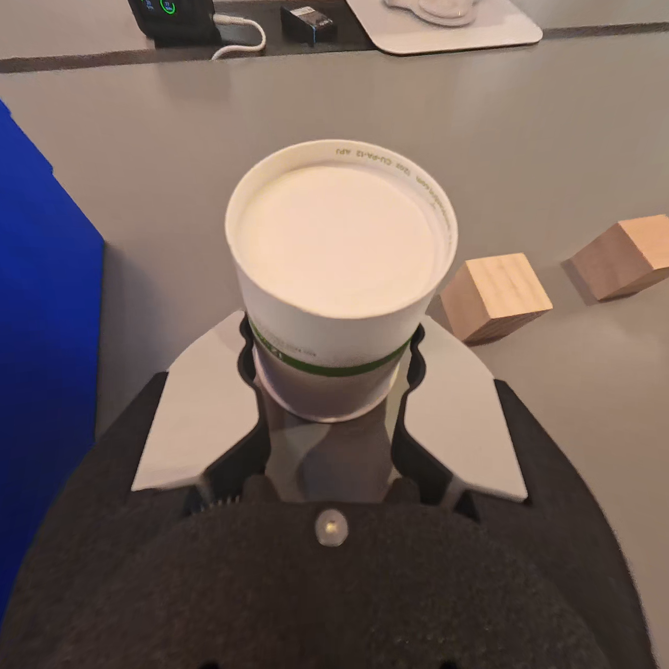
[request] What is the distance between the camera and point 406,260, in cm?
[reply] 7.4 cm.
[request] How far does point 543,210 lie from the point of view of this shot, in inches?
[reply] 9.4 in.
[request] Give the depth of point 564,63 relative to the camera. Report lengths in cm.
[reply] 33.4 cm.
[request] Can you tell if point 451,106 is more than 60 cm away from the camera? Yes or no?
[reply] No.
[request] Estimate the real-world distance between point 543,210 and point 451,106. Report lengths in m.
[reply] 0.149 m.
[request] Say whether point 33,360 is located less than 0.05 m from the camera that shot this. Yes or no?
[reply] No.
